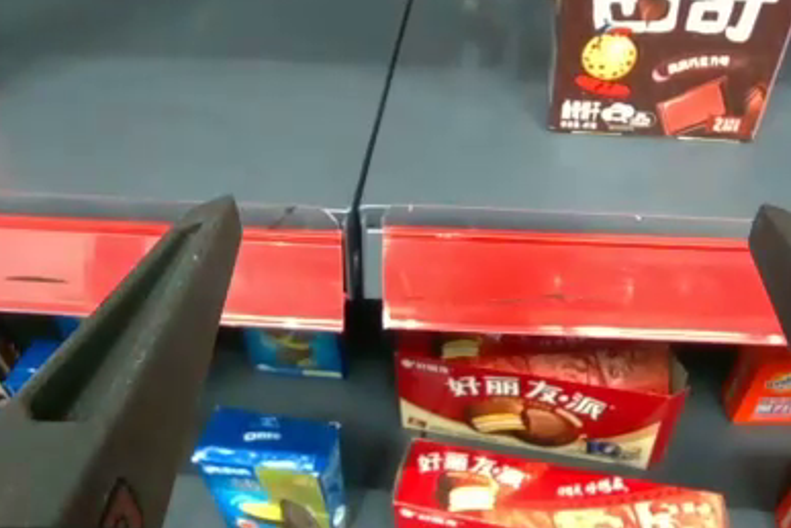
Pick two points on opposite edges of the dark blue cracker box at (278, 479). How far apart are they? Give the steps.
Real size ≈ 11.2 cm
Edges: (199, 468), (343, 489)
Apparent size = √((343 - 199)² + (489 - 468)²) = 146 px
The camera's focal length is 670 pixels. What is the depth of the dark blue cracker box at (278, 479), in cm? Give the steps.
Distance = focal length × real size / apparent size = 670 × 11.2 / 146 = 51.4 cm
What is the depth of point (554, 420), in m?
0.61
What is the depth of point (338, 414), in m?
0.68
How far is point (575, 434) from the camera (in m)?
0.62
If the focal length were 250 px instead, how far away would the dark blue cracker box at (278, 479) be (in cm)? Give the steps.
Distance = focal length × real size / apparent size = 250 × 11.2 / 146 = 19.2 cm
